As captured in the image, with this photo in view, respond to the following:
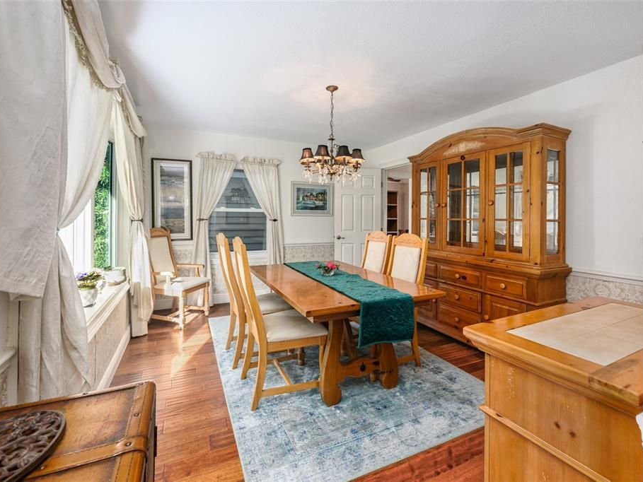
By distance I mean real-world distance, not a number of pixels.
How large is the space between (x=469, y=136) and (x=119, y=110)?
3242mm

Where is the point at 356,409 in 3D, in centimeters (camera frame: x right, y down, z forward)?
(22, 109, 199)

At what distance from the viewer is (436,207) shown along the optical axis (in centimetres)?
344

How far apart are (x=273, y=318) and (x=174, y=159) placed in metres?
3.05

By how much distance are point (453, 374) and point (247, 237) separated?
341cm

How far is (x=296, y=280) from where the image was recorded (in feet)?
8.46

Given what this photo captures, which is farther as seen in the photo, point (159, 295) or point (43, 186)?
point (159, 295)

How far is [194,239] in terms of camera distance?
14.1 feet

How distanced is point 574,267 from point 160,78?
3991mm

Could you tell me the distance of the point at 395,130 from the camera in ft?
13.8

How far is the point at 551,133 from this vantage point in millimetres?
2575

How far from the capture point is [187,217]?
432 centimetres

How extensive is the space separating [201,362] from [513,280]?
281 cm

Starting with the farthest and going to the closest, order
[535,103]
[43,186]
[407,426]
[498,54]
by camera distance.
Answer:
[535,103] → [498,54] → [407,426] → [43,186]

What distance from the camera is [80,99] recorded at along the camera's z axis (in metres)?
1.66

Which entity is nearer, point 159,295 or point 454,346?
point 454,346

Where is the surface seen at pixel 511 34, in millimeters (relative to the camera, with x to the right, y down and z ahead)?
(1259, -1372, 2051)

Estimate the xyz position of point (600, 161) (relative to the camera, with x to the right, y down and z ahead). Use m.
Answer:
(2.26, -0.64, 2.51)

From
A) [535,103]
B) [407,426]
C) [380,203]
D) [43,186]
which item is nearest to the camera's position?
[43,186]

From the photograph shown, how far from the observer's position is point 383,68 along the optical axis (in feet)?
8.18

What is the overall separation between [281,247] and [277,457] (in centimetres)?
341

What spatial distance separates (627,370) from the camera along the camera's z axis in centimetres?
69

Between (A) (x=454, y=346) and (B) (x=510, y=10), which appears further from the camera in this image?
(A) (x=454, y=346)
